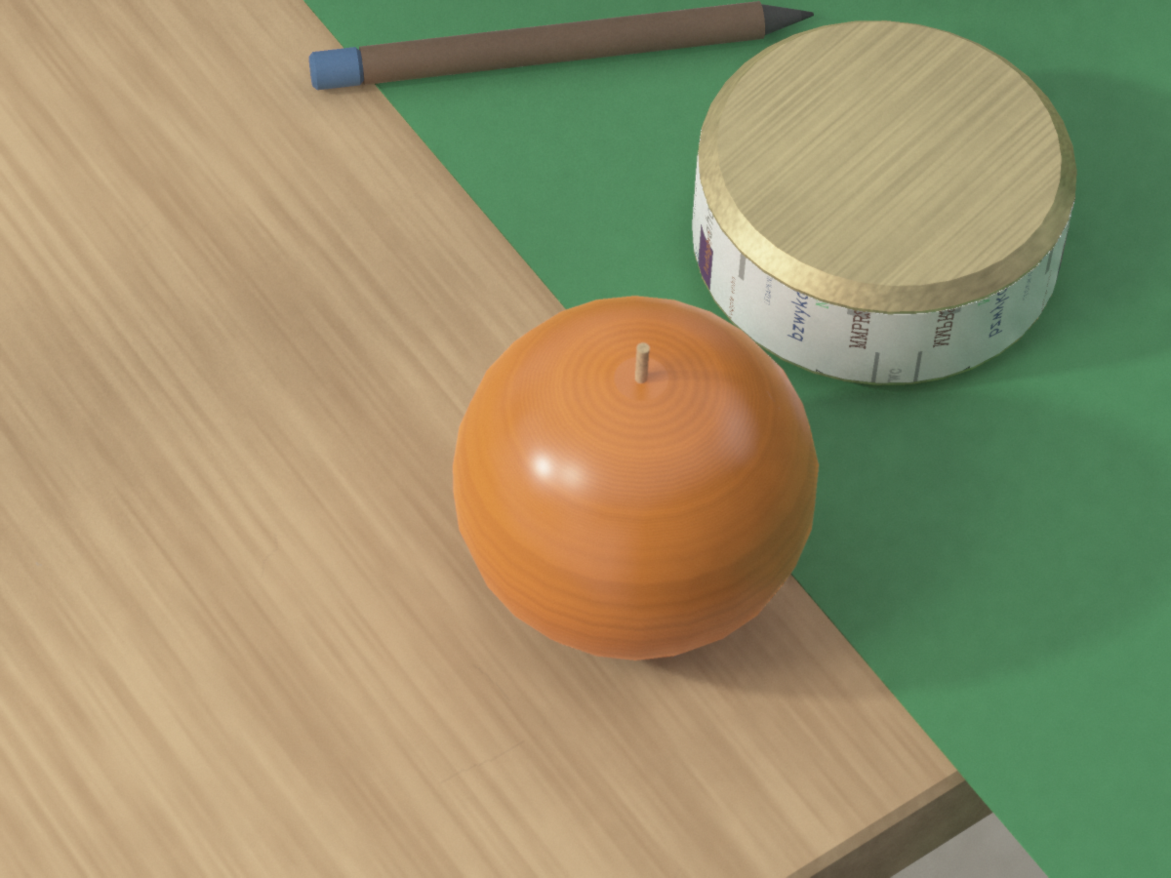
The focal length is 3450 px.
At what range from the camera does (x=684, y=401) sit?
68.6cm

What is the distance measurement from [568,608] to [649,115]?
0.17 m

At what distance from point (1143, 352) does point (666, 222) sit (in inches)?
4.48

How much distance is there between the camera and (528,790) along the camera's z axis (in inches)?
28.11

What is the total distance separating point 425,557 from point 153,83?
0.496ft

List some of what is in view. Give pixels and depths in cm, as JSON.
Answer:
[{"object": "can", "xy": [882, 202], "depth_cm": 76.1}]

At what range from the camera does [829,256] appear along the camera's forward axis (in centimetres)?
75.2

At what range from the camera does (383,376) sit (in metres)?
0.78

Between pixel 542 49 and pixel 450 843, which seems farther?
pixel 542 49

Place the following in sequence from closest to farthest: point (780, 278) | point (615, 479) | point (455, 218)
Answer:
point (615, 479) < point (780, 278) < point (455, 218)

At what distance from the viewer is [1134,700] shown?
0.73 m

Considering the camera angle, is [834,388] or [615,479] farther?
[834,388]

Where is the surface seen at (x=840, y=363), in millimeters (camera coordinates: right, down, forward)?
(57, -17, 766)

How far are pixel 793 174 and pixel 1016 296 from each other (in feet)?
0.18

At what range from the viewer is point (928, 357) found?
2.505 feet

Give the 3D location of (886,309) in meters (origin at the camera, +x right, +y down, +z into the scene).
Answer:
(0.065, -0.028, 0.748)

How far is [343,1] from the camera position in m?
0.84

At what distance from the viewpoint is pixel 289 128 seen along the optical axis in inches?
32.14
